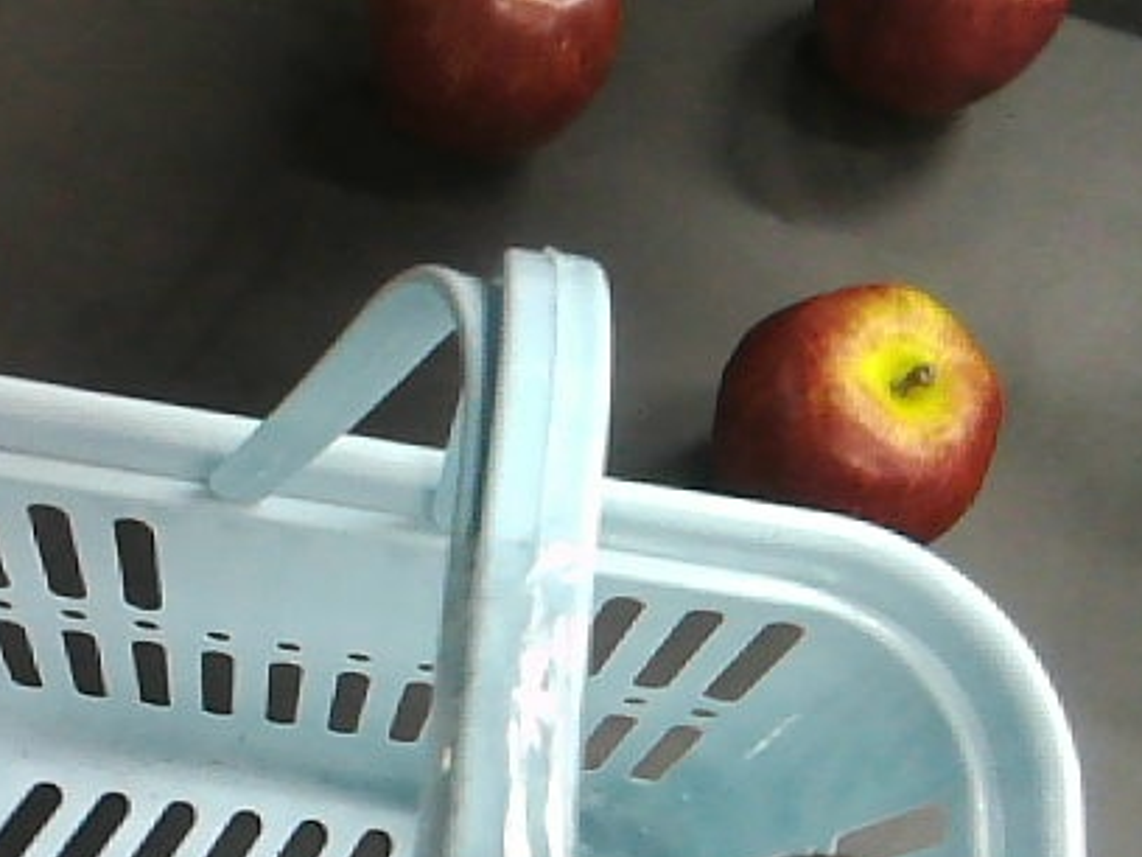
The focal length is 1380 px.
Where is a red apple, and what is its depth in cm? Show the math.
Position in the image: (480, 74)
Edge pixels: (379, 78), (605, 78)
Span in the image = 605 - 379 = 226 px
Physical span ≈ 6.9 cm
Depth = focal length * physical span / span in the image = 1380 * 6.9 / 226 = 42.1 cm
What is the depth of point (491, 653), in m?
0.134
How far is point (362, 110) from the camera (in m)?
0.477
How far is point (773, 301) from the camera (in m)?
0.469
